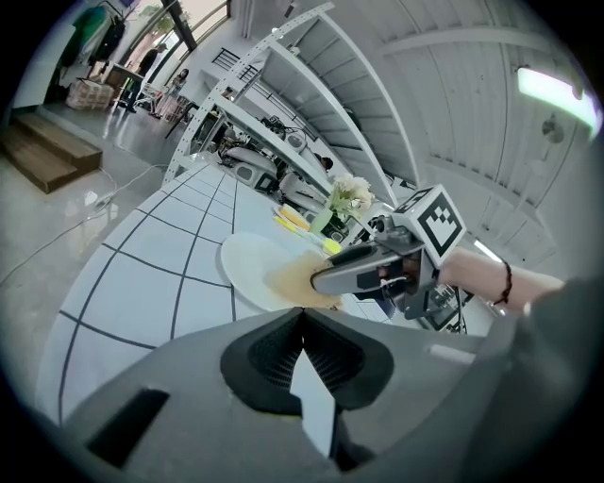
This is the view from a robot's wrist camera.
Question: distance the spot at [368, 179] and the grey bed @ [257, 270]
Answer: I can't see the grey bed here.

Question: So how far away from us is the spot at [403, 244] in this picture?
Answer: The camera is separated from the spot at [403, 244] by 0.135 metres.

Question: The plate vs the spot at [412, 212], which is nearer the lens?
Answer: The nearer to the camera, of the plate and the spot at [412, 212], is the spot at [412, 212].

